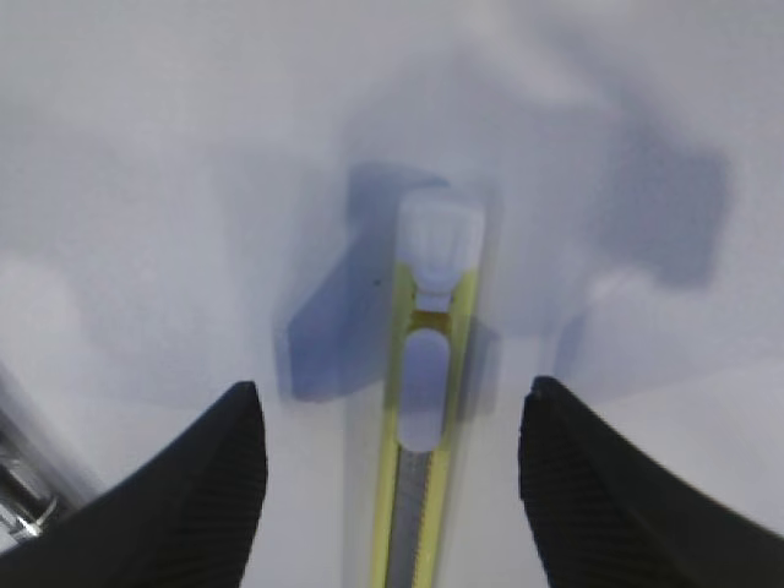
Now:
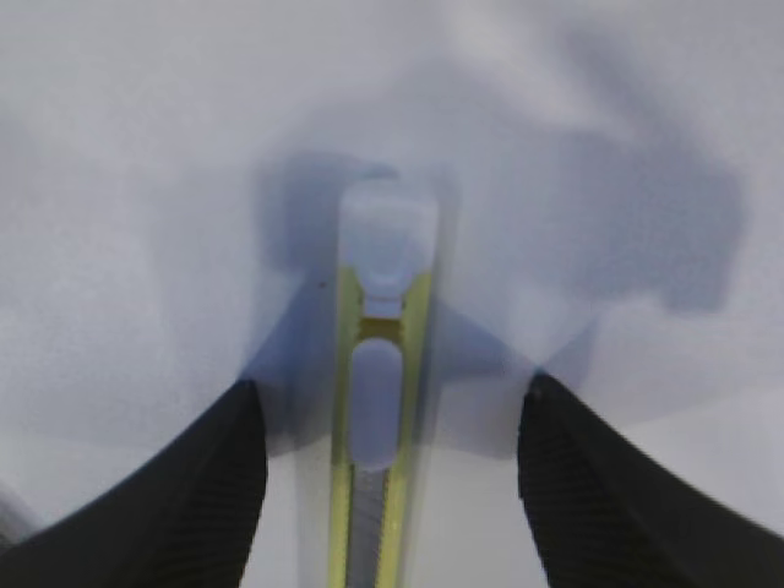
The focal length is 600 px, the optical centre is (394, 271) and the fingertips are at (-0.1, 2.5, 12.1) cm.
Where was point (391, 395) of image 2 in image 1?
[438, 381]
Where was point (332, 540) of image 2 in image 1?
[377, 522]
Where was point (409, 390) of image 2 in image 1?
[454, 377]
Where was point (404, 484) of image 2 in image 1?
[447, 464]
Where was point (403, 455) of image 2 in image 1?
[447, 437]
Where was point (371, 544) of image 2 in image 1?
[412, 527]
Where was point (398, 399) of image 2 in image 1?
[444, 385]
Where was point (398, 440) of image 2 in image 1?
[443, 425]
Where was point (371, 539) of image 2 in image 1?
[413, 522]
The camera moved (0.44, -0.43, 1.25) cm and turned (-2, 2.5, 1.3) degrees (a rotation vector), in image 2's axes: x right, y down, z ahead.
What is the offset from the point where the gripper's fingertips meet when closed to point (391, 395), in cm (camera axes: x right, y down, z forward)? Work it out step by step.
In image 1: (438, 381)
Lens distortion: small
Corrected for the turn = (438, 381) rotated by (2, -2.5, -1.3) degrees = (414, 359)
Parallax in y = 359 - 395 = -36 px
Pixels from centre = 359 - 271 = 88 px
Depth = (focal length * move down - pixels from centre * move ahead) / parallax = (600 * (-0.43) - 88 * 1.25) / (-36) = (-258 - 110) / (-36) = -368 / (-36) = 10.2 cm
Right of the camera = (x - centre x) * depth / focal length = (391 - 394) * 10.2 / 600 = -0.1 cm
Down from the camera = (y - centre y) * depth / focal length = (395 - 271) * 10.2 / 600 = 2.1 cm
Offset = (right, down, depth) - fingertips = (-0.1, 2.1, 10.2) - (-0.1, 2.5, 12.1) = (0.0, -0.4, -1.9) cm
If I closed now, would that point be between the fingertips? maybe
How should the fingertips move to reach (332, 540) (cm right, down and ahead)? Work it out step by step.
In image 1: (377, 522)
Lens distortion: small
Corrected for the turn = (377, 522) rotated by (2, -2.5, -1.3) degrees = (357, 499)
Parallax in y = 499 - 540 = -41 px
Pixels from centre = 499 - 271 = 228 px
Depth = (focal length * move down - pixels from centre * move ahead) / parallax = (600 * (-0.43) - 228 * 1.25) / (-41) = (-258 - 285) / (-41) = -543 / (-41) = 13.2 cm
Right of the camera = (x - centre x) * depth / focal length = (332 - 394) * 13.2 / 600 = -1.4 cm
Down from the camera = (y - centre y) * depth / focal length = (540 - 271) * 13.2 / 600 = 5.9 cm
Offset = (right, down, depth) - fingertips = (-1.4, 5.9, 13.2) - (-0.1, 2.5, 12.1) = (-1.3, 3.4, 1.1) cm
If I closed now, would that point be between the fingertips? no
